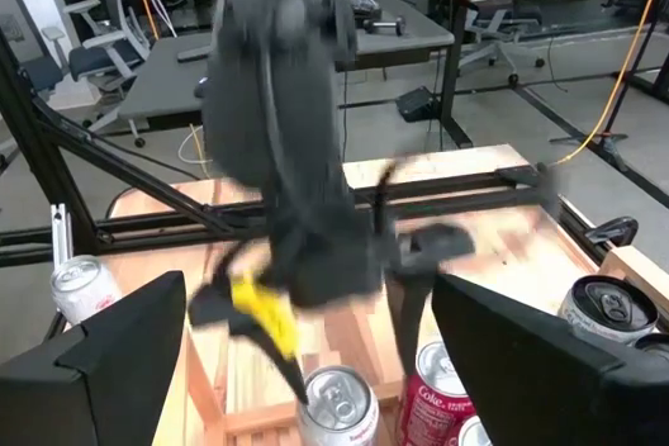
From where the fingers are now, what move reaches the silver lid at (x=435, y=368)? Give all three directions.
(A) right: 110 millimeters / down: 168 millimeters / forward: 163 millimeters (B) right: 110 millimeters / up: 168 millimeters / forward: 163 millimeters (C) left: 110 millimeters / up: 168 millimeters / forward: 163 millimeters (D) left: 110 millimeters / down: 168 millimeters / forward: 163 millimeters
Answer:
A
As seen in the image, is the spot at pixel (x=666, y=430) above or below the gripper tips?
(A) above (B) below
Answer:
B
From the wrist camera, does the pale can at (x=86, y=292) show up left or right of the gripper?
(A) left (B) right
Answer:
A
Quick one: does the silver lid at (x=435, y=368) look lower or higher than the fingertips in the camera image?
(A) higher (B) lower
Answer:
B
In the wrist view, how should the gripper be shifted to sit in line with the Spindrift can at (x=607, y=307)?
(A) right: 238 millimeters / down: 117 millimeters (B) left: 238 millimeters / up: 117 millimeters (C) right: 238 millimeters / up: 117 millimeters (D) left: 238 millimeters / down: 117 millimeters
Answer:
A
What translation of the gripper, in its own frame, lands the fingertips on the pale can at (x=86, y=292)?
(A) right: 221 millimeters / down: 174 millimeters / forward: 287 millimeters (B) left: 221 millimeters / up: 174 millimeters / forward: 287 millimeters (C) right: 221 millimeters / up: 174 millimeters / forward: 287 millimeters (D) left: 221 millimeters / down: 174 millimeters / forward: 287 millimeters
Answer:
D
